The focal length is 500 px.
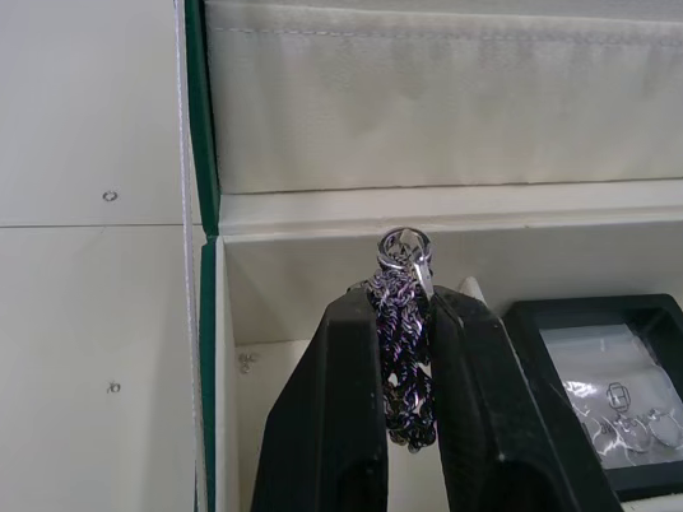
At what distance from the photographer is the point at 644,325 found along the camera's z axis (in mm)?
189

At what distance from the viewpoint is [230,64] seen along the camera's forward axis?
0.441 ft

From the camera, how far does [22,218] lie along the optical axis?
0.224 meters

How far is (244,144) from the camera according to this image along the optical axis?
0.149m

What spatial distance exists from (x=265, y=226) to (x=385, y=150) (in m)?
0.045

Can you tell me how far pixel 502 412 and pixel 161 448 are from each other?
135 mm

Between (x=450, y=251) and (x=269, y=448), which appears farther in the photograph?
(x=450, y=251)

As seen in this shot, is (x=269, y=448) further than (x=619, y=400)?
No

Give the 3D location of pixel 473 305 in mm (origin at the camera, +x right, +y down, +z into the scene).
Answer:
(22, 8, 83)

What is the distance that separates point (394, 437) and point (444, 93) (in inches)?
4.17

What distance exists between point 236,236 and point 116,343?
0.251ft

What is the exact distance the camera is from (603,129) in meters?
0.167

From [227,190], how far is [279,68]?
4.1cm

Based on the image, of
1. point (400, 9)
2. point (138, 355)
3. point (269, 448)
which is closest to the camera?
point (269, 448)

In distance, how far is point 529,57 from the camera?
0.148 m

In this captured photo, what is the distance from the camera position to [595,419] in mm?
163

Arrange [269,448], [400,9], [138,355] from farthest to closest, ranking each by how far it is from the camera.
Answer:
[138,355] → [400,9] → [269,448]

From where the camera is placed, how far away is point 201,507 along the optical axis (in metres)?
0.097

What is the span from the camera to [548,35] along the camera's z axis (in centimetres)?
14.5

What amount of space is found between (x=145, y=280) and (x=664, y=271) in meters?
0.203

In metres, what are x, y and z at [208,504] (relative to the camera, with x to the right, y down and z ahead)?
(-0.026, 0.048, 0.097)

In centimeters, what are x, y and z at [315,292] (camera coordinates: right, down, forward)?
(-0.8, 1.2, 16.6)
